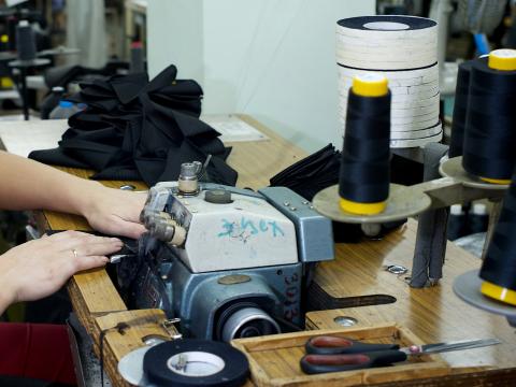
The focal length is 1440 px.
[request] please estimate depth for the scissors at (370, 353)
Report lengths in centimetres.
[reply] 178.2 centimetres from the camera.
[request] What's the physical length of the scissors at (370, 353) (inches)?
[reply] Maybe 9.7 inches.
